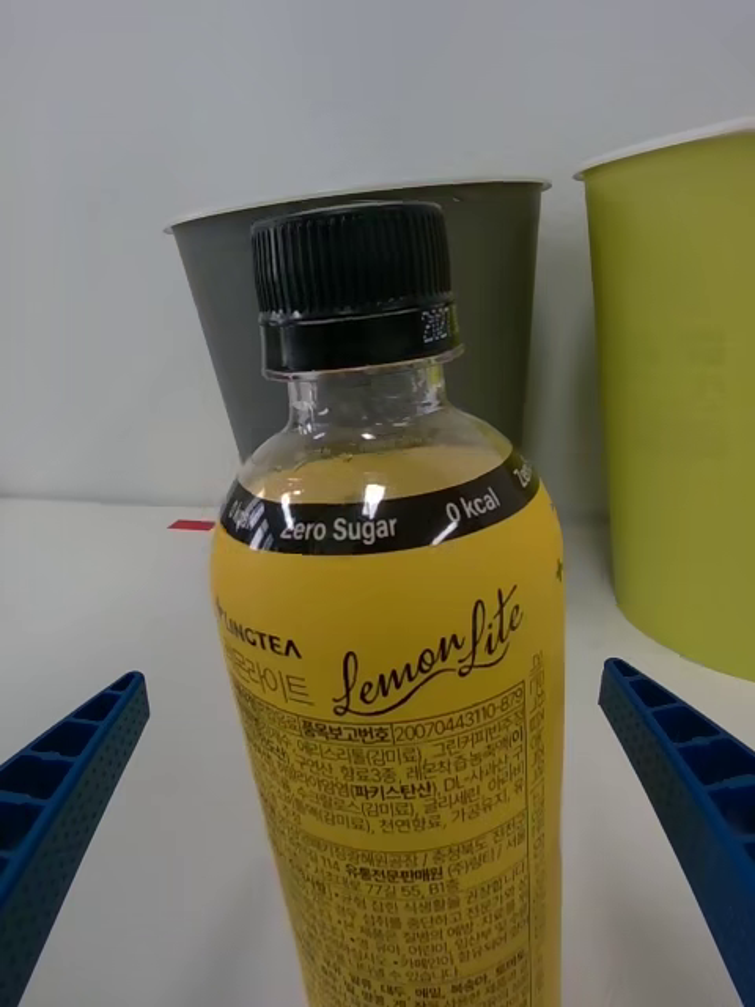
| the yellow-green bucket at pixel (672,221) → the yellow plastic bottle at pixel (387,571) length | 21.6 cm |
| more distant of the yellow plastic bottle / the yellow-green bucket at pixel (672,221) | the yellow-green bucket |
